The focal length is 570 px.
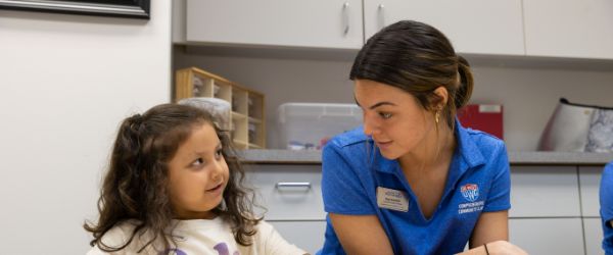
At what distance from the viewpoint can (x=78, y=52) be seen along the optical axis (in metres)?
1.77

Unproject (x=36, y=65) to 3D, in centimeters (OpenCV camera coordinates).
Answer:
(-83, -19, 174)

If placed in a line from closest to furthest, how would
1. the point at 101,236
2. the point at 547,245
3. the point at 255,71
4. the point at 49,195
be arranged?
the point at 101,236 → the point at 49,195 → the point at 547,245 → the point at 255,71

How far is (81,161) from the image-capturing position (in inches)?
67.9

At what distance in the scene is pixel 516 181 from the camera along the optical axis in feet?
7.24

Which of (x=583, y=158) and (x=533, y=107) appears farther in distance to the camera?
(x=533, y=107)

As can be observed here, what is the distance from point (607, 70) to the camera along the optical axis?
2.94 metres

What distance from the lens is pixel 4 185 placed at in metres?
1.68

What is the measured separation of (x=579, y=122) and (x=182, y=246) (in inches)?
79.4

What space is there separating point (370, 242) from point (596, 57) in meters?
1.92

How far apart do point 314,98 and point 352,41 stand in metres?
0.41

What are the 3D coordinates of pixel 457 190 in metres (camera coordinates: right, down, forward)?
(0.31, 0.13, 1.17)

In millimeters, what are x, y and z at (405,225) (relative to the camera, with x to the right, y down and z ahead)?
(203, 203, 1170)

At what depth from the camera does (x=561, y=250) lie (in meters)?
2.21

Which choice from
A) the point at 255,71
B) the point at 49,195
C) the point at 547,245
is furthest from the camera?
the point at 255,71

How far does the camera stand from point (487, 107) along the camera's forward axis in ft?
8.87

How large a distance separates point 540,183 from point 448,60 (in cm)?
135

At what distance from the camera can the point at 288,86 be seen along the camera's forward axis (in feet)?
8.68

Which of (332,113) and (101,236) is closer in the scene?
(101,236)

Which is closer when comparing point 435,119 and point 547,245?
point 435,119

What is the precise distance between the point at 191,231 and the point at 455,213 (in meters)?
0.53

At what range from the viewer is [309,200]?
6.67 ft

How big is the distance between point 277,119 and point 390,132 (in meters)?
1.50
